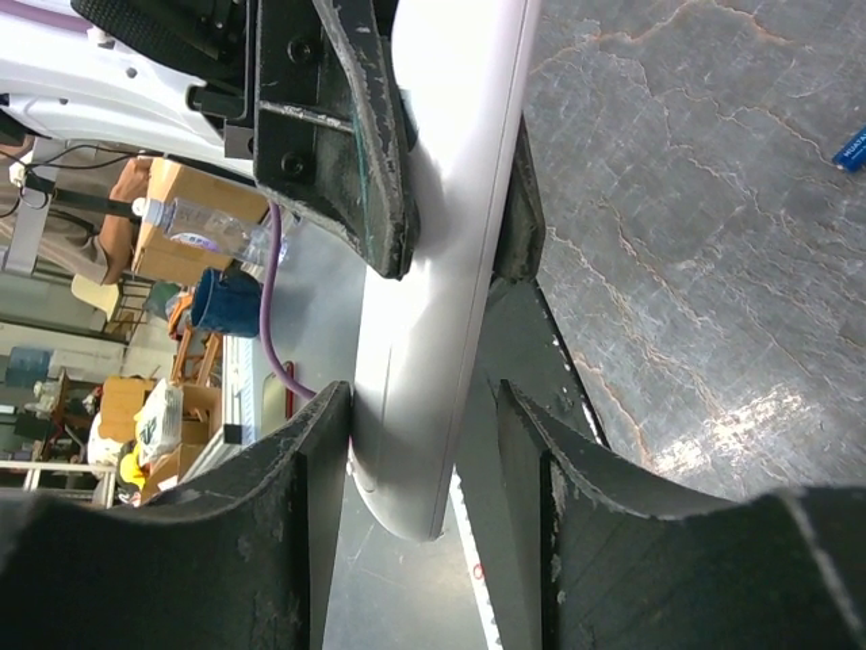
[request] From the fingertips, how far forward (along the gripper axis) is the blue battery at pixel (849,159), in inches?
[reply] 4.4 inches
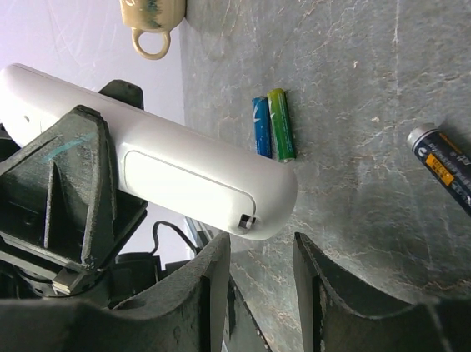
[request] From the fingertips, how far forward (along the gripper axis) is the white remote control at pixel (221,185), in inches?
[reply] 0.4 inches
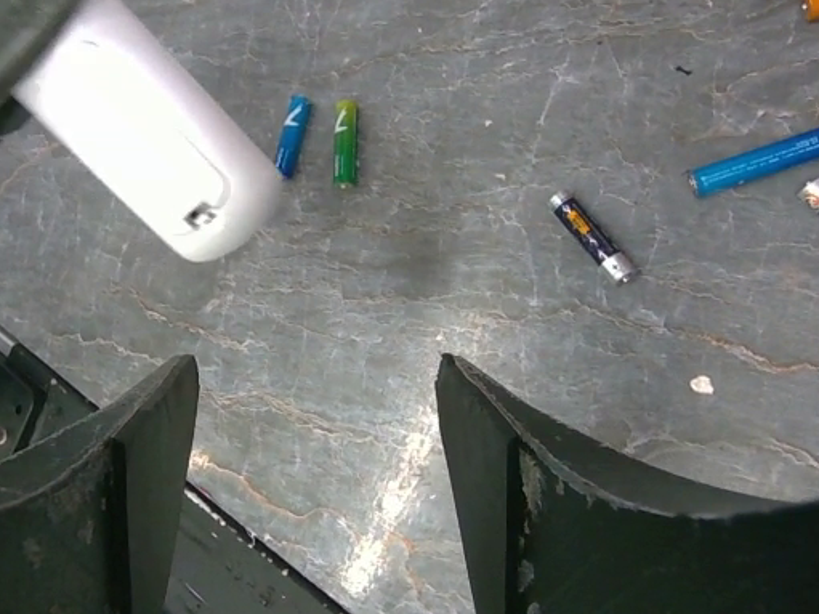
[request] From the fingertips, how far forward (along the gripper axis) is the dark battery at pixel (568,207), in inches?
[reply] 3.9 inches
